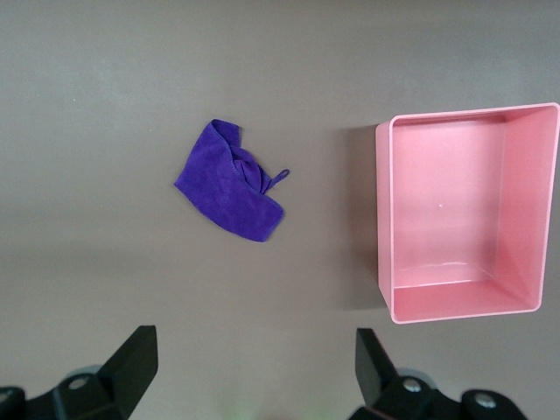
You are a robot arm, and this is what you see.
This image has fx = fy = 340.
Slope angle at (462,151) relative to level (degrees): 0
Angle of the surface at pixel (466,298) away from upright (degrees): 4
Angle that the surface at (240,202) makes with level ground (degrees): 9
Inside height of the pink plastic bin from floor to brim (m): 0.096
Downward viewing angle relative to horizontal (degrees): 77
